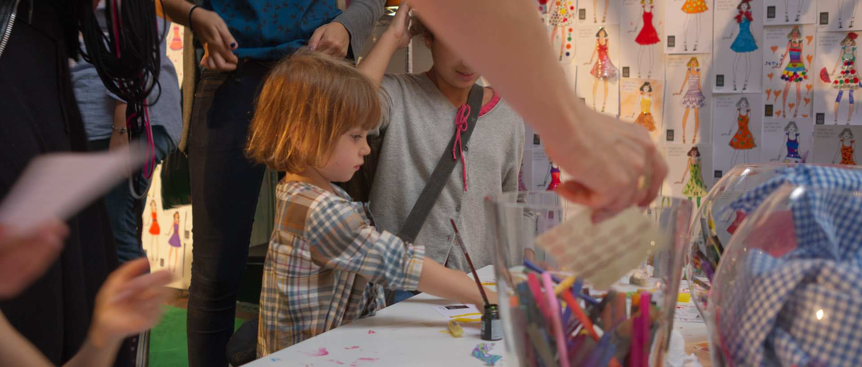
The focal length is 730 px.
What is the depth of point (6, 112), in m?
1.021
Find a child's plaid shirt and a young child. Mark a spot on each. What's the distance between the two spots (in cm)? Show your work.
Child's plaid shirt: at (327, 265), depth ≈ 128.9 cm
Young child: at (322, 214), depth ≈ 128.8 cm
Difference across the image ≈ 9.0 cm
Depth difference = 128.9 - 128.8 = 0.1 cm
Straight-line distance = sqrt(difference across the image^2 + depth difference^2) = sqrt(9.0^2 + 0.1^2) = 9.0 cm
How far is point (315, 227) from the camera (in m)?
1.293
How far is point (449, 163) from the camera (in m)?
1.907
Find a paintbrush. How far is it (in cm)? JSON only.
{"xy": [470, 262], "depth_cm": 114.8}
